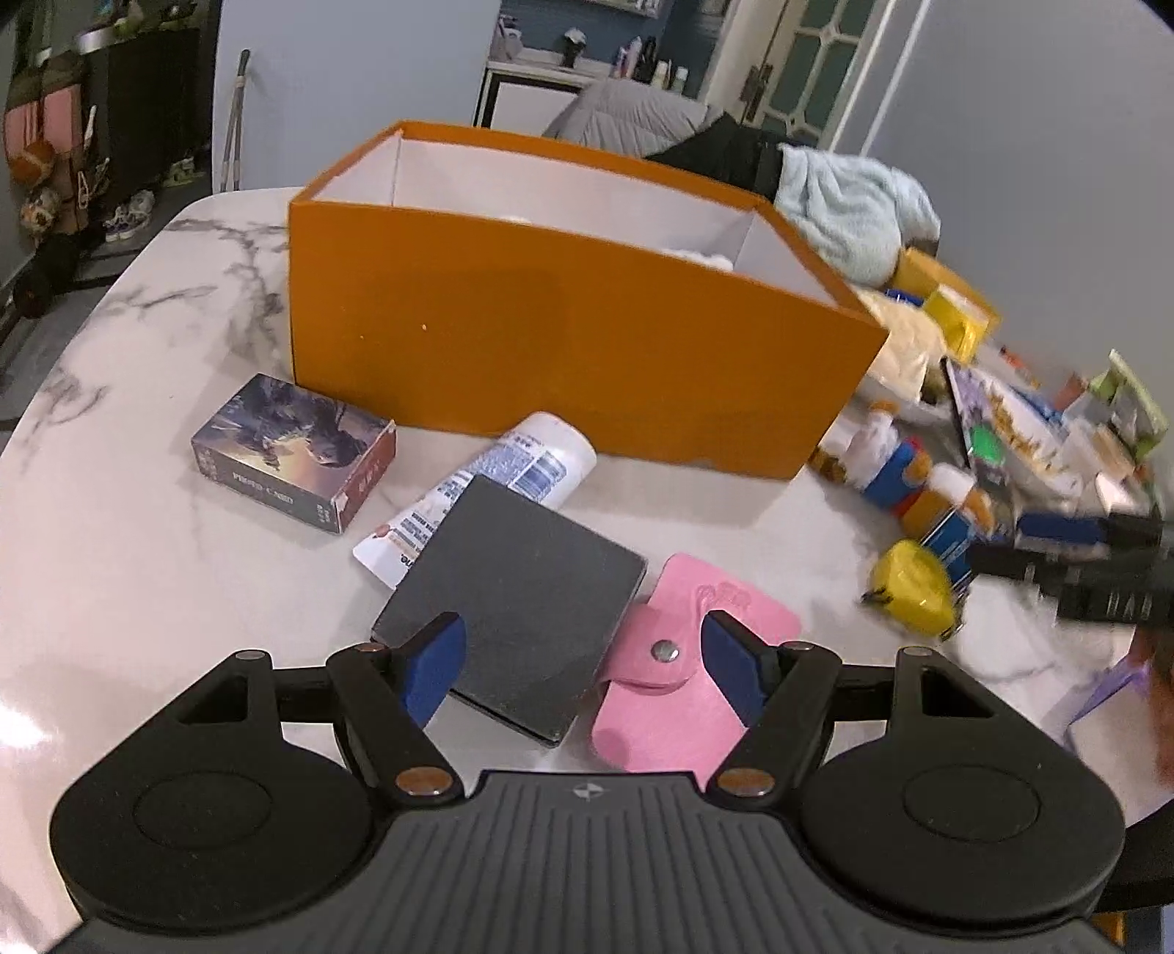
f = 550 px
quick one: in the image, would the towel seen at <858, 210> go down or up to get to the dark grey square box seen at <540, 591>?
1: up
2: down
2: down
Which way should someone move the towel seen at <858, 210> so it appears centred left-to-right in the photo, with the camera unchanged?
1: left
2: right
1: left
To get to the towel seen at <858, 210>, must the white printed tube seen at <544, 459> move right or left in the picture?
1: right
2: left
1: right
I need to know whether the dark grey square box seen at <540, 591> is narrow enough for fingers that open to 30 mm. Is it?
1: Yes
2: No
2: No
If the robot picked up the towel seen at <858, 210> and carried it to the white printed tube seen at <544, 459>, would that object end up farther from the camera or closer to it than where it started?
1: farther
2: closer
2: closer
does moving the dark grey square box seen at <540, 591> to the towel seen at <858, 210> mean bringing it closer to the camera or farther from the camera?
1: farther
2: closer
1: farther
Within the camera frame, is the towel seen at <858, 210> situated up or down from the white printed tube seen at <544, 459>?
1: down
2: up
2: up
